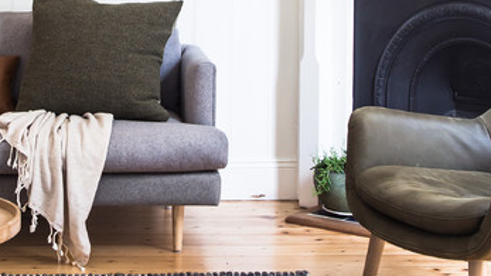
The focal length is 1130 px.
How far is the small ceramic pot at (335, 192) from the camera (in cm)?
450.4
